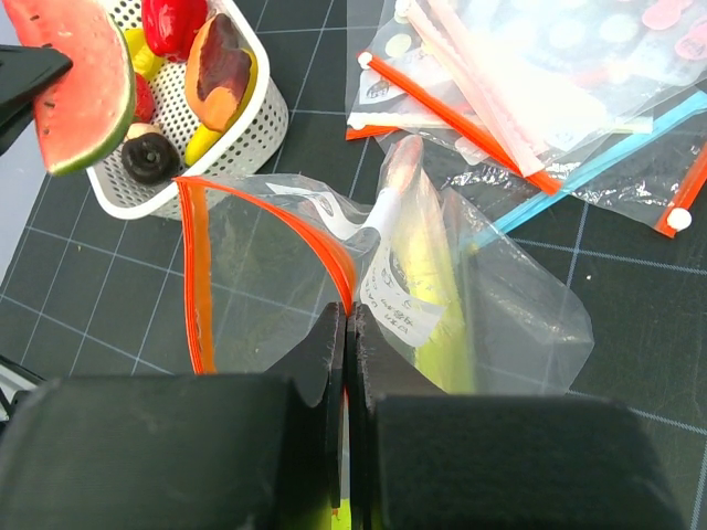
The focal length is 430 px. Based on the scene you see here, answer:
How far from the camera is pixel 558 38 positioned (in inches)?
15.18

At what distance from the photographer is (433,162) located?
1.338ft

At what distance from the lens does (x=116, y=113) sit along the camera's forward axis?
0.943 feet

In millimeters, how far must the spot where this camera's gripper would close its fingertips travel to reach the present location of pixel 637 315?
271

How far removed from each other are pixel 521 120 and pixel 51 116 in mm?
358

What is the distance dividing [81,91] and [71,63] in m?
0.021

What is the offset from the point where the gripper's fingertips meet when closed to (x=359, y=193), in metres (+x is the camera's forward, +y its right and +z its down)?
(0.286, 0.007, -0.089)

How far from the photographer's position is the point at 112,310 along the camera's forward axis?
53.8 centimetres

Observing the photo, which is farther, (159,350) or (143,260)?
(143,260)

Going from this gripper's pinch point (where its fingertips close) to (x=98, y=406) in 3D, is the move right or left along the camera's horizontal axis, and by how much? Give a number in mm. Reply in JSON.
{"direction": "left", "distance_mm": 17}

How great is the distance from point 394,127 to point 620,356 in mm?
281

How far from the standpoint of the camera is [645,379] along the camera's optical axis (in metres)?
0.306

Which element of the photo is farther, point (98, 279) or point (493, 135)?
point (98, 279)

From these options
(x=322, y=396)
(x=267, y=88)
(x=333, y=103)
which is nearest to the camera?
(x=322, y=396)

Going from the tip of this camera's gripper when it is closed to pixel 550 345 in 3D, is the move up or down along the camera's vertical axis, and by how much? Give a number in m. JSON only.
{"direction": "down", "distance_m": 0.045}

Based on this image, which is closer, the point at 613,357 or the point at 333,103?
the point at 613,357

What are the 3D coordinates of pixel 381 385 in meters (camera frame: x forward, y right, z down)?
(0.081, 0.005, 0.023)

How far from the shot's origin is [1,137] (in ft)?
0.940

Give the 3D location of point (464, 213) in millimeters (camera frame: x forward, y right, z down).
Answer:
(376, 95, -44)

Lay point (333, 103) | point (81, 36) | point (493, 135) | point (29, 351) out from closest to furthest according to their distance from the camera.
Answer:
point (81, 36) < point (493, 135) < point (333, 103) < point (29, 351)

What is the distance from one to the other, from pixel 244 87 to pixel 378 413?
42.6 centimetres

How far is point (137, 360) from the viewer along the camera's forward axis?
502 millimetres

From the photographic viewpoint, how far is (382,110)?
44.1cm

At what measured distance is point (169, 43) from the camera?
546 millimetres

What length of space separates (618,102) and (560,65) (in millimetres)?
61

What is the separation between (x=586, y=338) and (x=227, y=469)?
0.351m

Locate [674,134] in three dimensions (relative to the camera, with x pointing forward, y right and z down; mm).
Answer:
(331, 247, -101)
